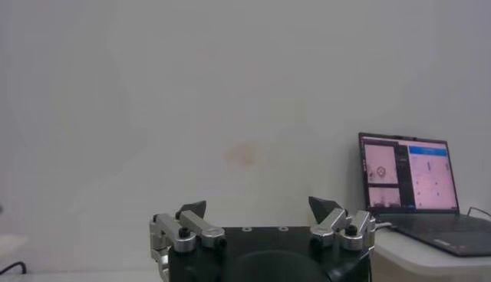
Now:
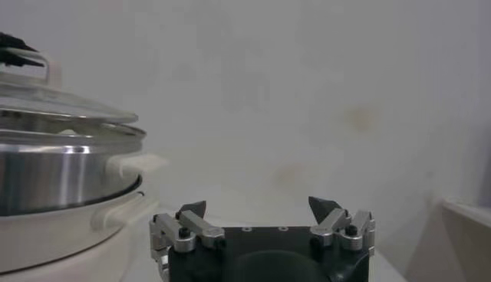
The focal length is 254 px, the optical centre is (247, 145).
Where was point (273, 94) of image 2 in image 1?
[163, 140]
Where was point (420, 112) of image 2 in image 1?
[293, 143]
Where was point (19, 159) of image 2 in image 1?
out of view
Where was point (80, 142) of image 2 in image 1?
out of view
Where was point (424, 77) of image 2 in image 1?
[291, 114]
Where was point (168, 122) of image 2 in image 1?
[52, 178]
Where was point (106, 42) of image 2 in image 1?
out of view
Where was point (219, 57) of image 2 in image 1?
[104, 108]
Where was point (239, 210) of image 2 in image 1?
[142, 256]
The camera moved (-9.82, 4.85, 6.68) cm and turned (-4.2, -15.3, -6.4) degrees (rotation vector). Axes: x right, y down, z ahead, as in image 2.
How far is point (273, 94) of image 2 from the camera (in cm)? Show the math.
Same point in image 1: (163, 140)
Lens distortion: small
Corrected for the turn = (163, 140) rotated by (4.2, 15.3, 6.4) degrees = (235, 117)
Parallax in x = 235 - 273 = -38 px
Pixels from centre = 235 - 247 = -12 px
Depth = (focal length * move right - pixels from centre * move ahead) / parallax = (254 * (-9.82) - (-12) * 6.68) / (-38) = (-2494.28 - (-80.16)) / (-38) = -2414.12 / (-38) = 63.5 cm
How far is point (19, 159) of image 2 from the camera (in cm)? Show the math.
Same point in image 1: out of view, so can't triangulate
Estimated depth ≈ 21.5 cm
